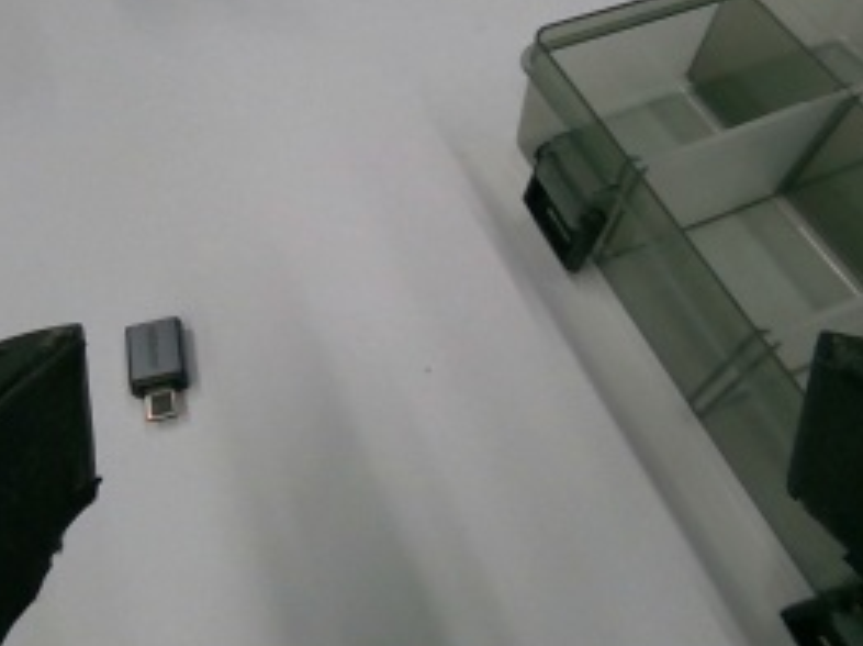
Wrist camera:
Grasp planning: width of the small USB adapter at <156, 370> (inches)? 0.6 in.
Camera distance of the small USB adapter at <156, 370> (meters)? 0.180 m.
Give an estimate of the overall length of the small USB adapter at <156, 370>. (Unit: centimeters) 2.5 cm.
